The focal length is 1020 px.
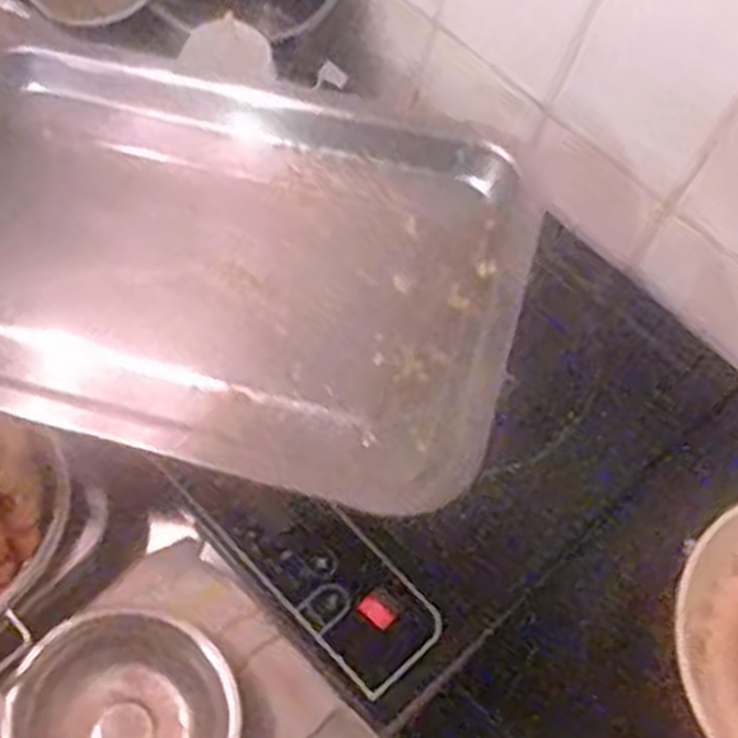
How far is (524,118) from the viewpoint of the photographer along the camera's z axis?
731mm

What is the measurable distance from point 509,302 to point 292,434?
0.119 m

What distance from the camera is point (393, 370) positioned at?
49.4cm

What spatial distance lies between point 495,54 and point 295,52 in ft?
0.452

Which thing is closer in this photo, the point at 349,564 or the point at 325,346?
the point at 325,346

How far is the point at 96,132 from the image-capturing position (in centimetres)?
56.4

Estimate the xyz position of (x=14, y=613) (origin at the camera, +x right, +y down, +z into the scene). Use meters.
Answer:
(-0.207, 0.143, 0.570)

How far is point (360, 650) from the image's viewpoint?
58.6 cm

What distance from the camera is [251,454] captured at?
471 millimetres

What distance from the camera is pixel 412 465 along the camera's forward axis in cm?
46.6

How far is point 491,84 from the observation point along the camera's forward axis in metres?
0.742

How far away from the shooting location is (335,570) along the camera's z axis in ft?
1.969

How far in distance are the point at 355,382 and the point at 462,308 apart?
0.063m

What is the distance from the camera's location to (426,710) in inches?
22.64

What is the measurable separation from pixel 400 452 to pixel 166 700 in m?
0.249

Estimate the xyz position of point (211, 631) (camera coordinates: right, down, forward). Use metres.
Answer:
(-0.099, 0.165, 0.624)

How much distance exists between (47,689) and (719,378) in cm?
48.7

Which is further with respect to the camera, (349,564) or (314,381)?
(349,564)

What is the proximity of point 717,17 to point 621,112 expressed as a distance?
0.091m

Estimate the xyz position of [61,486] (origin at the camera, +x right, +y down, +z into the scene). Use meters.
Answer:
(-0.182, 0.070, 0.587)
